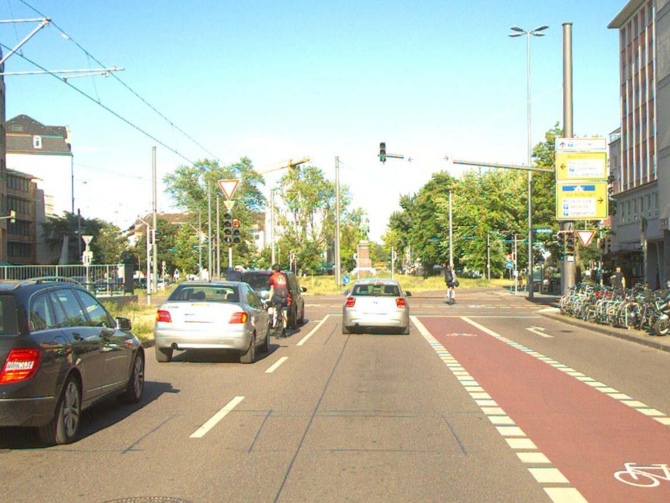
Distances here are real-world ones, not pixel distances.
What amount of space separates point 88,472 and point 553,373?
9.06 meters

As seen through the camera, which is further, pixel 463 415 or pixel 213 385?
pixel 213 385

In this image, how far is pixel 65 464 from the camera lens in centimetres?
773

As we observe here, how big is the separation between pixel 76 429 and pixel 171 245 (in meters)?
72.4

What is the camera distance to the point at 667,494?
21.5ft

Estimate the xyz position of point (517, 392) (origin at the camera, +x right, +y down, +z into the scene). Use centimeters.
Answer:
(243, 179, 1225)

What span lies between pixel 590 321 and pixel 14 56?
59.3 feet

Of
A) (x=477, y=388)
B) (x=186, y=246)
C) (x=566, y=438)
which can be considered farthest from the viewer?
(x=186, y=246)

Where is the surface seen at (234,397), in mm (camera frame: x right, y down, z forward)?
(-1267, 1769, 11920)

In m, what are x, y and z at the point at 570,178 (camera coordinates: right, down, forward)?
(9.98, -2.98, 38.98)

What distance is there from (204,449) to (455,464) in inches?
88.8

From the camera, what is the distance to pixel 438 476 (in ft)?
23.6

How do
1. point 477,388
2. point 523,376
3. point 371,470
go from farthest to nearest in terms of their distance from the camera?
point 523,376
point 477,388
point 371,470

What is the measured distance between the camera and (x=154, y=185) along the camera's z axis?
244 feet

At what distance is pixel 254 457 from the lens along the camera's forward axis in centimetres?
800

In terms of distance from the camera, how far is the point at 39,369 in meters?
7.92

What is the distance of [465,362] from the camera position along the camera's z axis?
55.0ft

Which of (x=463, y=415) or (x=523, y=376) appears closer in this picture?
(x=463, y=415)

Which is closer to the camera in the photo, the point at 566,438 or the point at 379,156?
the point at 566,438

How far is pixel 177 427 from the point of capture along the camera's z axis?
967cm

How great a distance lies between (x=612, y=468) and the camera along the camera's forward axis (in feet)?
24.5

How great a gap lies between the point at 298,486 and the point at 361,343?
1481cm

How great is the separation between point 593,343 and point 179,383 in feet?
39.0
